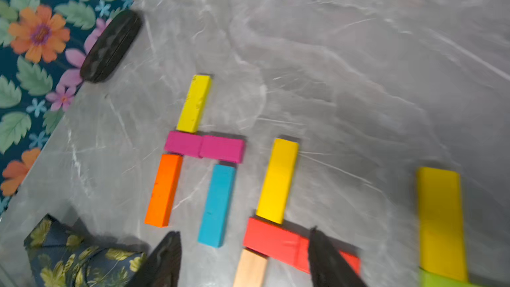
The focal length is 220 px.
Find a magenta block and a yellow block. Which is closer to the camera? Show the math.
Magenta block: at (220, 148), depth ≈ 30.5 cm
Yellow block: at (200, 84), depth ≈ 35.3 cm
Compare the depths: 30.5 < 35.3
Closer to the camera: magenta block
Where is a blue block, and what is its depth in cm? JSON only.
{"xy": [220, 191], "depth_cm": 28.6}
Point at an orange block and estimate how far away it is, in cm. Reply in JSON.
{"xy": [160, 206], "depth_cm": 30.2}
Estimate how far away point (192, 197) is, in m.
0.31
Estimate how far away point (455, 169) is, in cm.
23.3
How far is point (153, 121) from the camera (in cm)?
37.3
